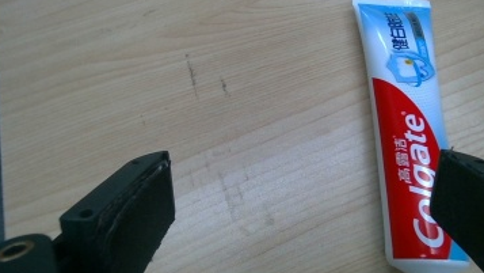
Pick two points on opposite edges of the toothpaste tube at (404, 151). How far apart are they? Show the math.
Real size ≈ 3.7 cm
Edge pixels: (378, 155), (446, 145)
Apparent size = √((446 - 378)² + (155 - 145)²) = 69 px
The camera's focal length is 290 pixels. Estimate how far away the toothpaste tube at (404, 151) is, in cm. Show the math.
Depth = focal length · real size / apparent size = 290 · 3.7 / 69 = 15.6 cm
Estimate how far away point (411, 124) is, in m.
0.16
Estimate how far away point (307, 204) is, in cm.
18.3
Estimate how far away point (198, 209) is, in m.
0.19
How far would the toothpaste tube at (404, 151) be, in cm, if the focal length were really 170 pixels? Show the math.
Depth = focal length · real size / apparent size = 170 · 3.7 / 69 = 9.1 cm
